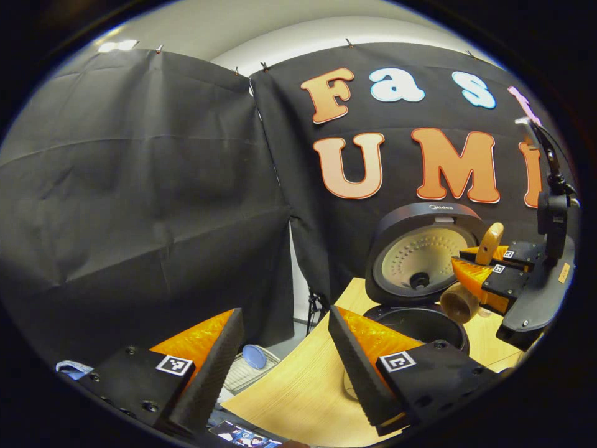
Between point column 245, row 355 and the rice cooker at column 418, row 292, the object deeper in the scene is point column 245, row 355.
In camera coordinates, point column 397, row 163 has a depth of 71 centimeters.
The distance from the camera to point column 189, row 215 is 58 centimeters.
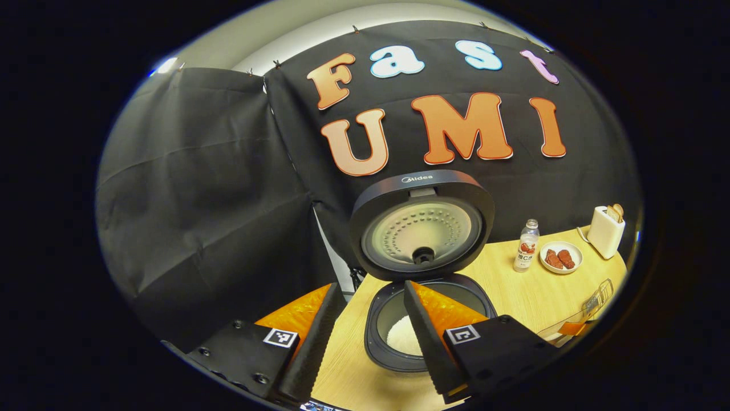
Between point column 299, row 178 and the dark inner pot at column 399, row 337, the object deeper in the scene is point column 299, row 178.
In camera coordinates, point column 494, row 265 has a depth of 50 centimeters.
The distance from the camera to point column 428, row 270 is 34 centimeters.
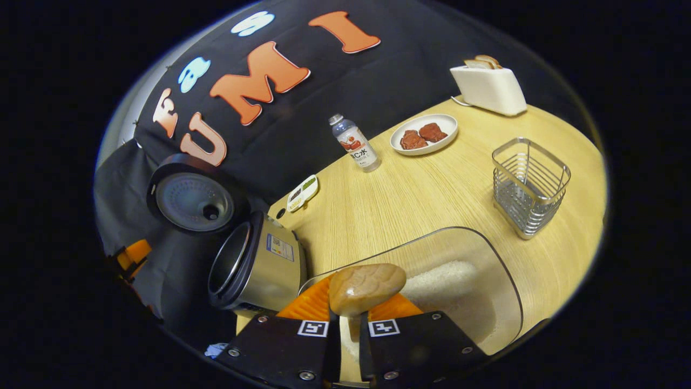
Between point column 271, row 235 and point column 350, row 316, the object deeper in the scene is point column 271, row 235.
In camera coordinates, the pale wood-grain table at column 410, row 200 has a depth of 31 centimeters.
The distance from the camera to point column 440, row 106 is 50 centimeters.
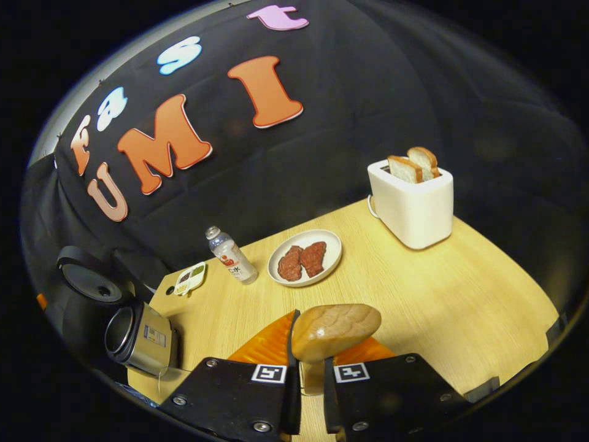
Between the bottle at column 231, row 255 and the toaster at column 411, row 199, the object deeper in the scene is the bottle.
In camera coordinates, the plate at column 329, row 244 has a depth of 51 centimeters.
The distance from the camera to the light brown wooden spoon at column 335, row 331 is 7 centimeters.
